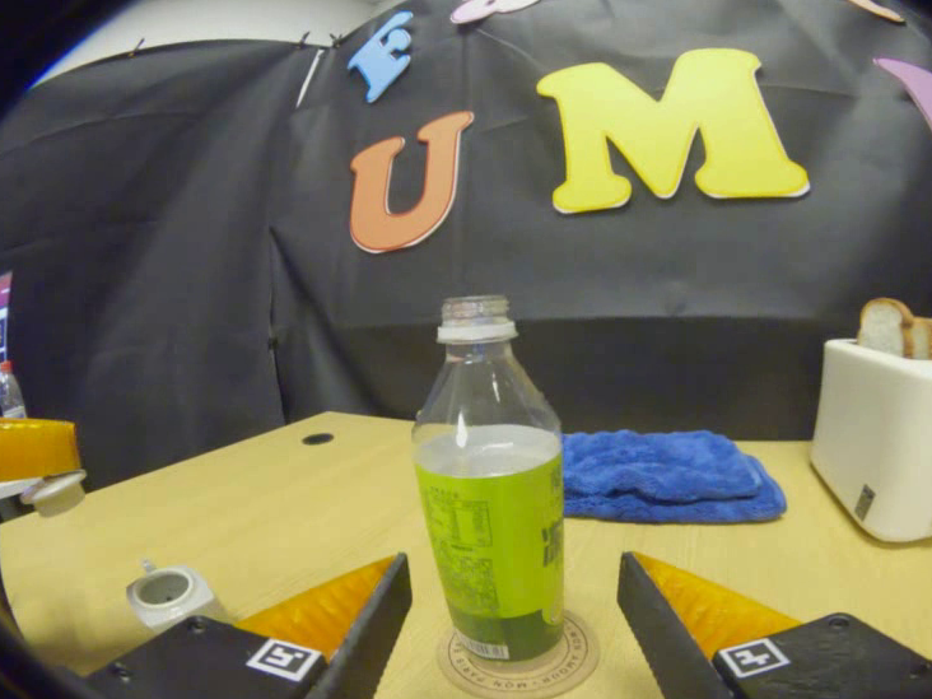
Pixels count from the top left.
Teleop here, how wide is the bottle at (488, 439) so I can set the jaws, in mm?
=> 54
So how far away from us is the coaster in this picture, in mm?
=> 165
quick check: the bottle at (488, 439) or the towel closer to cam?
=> bottle
